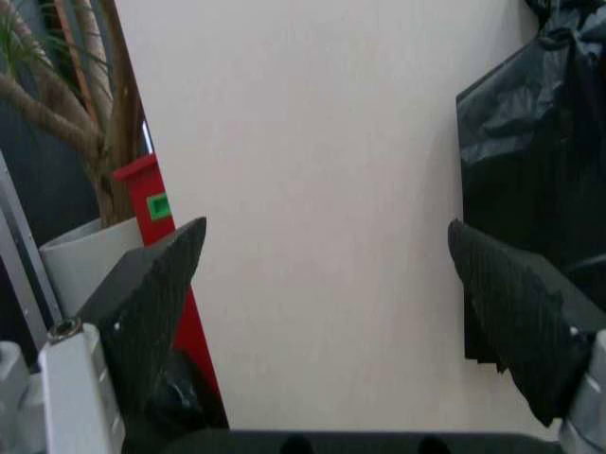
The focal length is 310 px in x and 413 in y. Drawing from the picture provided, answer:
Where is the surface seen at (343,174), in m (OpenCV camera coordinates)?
(0.065, -0.064, 0.487)

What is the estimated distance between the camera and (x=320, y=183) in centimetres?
49.3

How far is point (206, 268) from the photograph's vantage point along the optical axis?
0.54m

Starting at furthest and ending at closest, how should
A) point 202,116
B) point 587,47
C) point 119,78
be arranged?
point 119,78
point 202,116
point 587,47

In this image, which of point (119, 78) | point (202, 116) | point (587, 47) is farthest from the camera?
point (119, 78)

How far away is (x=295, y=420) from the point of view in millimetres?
579

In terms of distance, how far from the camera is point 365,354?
1.772ft

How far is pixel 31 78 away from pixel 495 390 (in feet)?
4.21

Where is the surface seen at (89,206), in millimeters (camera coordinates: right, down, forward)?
(-761, -58, 1094)

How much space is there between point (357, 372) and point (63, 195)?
105.2 cm

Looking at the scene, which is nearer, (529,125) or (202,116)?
(529,125)

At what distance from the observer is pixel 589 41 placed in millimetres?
360

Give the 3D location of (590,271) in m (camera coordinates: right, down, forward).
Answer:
(0.384, 0.044, 0.409)

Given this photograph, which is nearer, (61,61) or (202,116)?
(202,116)

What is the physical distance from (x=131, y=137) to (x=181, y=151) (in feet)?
1.45

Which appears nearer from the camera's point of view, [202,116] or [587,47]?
[587,47]

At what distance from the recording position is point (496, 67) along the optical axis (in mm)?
405

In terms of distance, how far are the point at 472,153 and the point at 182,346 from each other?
670 millimetres

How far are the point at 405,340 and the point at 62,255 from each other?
0.79 m

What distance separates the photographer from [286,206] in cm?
50.5

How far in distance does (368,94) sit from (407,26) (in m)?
0.09

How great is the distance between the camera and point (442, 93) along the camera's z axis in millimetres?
453

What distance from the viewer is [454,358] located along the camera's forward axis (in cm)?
52.8
